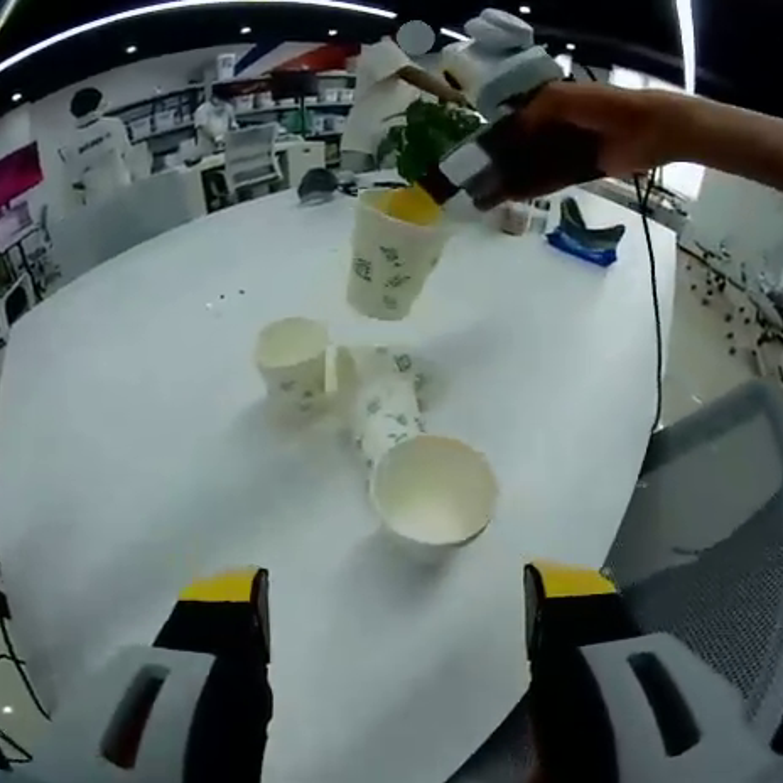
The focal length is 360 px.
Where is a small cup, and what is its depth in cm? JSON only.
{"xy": [292, 345], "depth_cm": 30.1}
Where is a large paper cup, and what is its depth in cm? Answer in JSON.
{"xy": [394, 252], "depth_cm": 21.5}
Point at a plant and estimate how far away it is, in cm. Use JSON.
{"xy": [436, 127], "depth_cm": 59.5}
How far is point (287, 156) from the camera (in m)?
2.39
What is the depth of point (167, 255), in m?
0.67
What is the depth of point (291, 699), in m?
0.18
